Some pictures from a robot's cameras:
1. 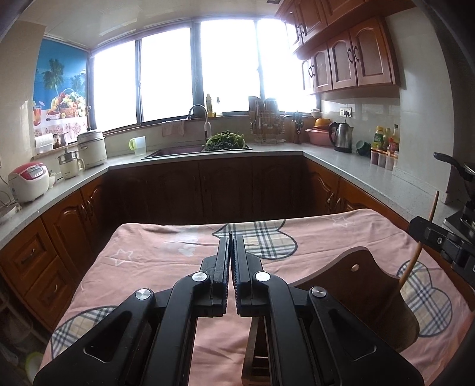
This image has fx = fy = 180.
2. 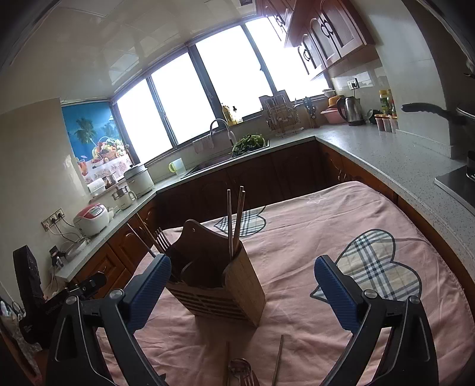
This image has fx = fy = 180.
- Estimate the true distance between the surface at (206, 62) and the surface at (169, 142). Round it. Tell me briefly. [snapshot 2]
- Straight line: 1.11 m.
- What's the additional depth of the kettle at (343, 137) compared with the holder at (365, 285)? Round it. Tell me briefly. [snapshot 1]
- Roughly 1.04 m.
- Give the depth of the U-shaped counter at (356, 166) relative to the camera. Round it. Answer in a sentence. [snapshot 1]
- Its depth is about 0.79 m.
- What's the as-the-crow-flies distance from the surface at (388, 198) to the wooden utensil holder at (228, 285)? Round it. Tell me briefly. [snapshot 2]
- About 0.52 m.
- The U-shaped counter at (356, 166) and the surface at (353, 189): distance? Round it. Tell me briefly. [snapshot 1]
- 0.22 m
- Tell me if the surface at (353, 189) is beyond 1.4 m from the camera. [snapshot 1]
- Nope.
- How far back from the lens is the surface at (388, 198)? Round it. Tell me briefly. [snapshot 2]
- Looks like 0.42 m.
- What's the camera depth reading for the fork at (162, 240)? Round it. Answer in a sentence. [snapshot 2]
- That's 0.30 m.
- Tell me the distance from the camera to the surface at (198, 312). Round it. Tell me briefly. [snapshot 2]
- 0.30 m, roughly.
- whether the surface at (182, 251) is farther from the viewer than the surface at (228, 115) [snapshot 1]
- Nope.
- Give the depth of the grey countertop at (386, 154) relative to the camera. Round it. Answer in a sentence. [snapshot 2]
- I'd say 0.49 m.
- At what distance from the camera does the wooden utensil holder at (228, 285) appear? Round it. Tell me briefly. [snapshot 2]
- 0.21 m.
